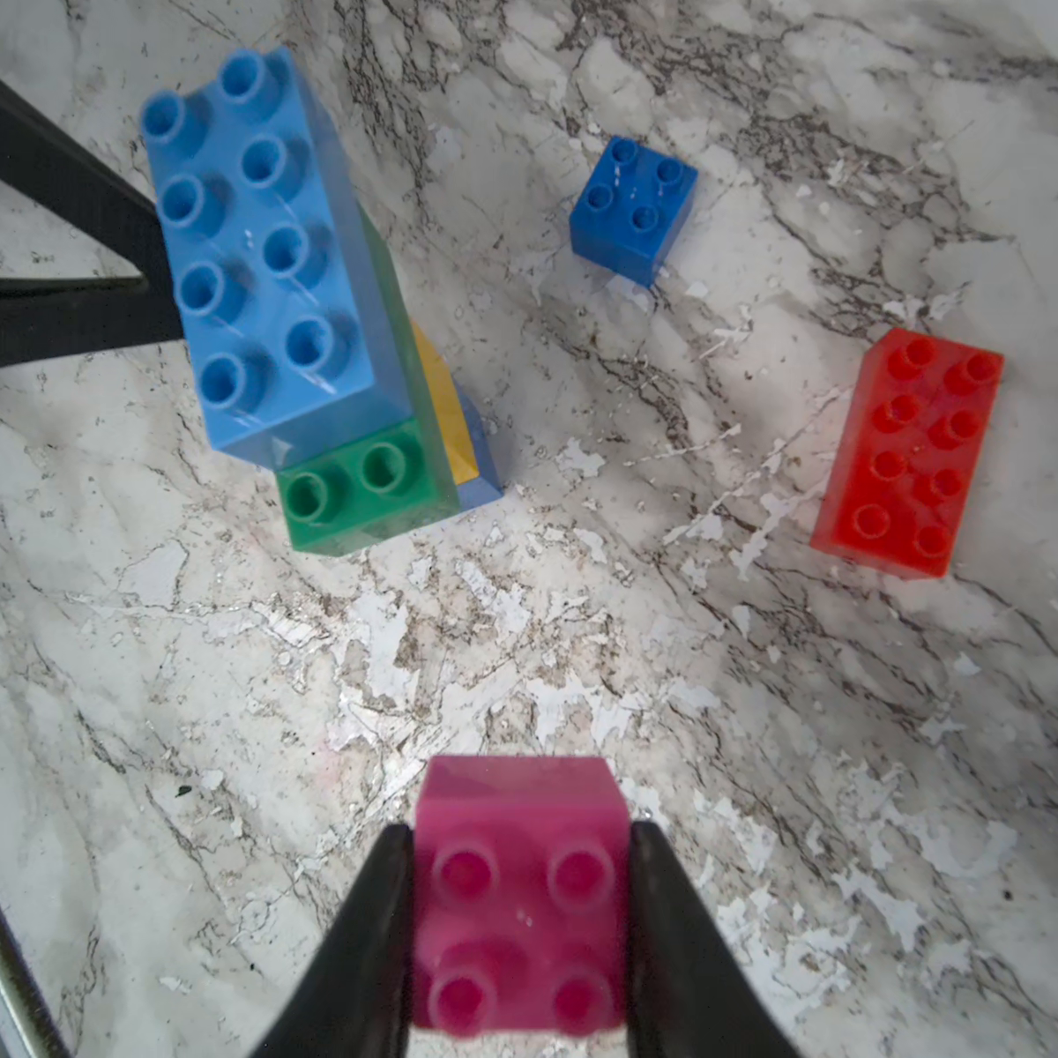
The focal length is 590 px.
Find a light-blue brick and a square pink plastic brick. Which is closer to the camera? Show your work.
Light-blue brick: pixel (280, 299), depth ≈ 10.2 cm
Square pink plastic brick: pixel (521, 824), depth ≈ 8.1 cm
Compare the depths: 8.1 < 10.2
Closer: square pink plastic brick
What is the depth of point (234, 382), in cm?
10.3
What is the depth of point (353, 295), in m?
0.10
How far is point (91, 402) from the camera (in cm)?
24.5
